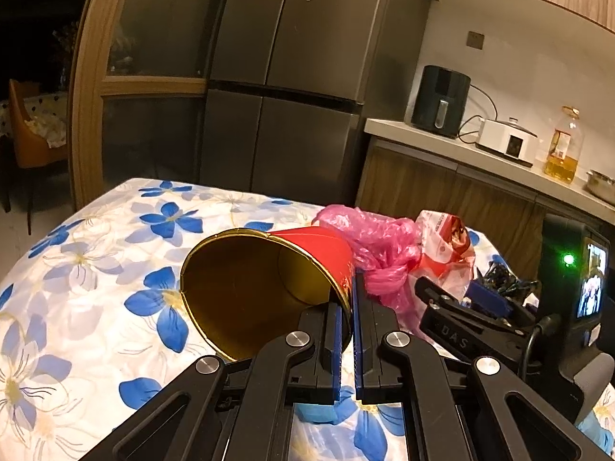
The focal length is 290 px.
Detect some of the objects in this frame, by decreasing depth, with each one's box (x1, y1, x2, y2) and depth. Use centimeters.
- black air fryer: [411, 65, 471, 138], 110.6 cm
- cooking oil bottle: [544, 106, 584, 184], 98.1 cm
- pink plastic bag: [313, 205, 421, 319], 26.5 cm

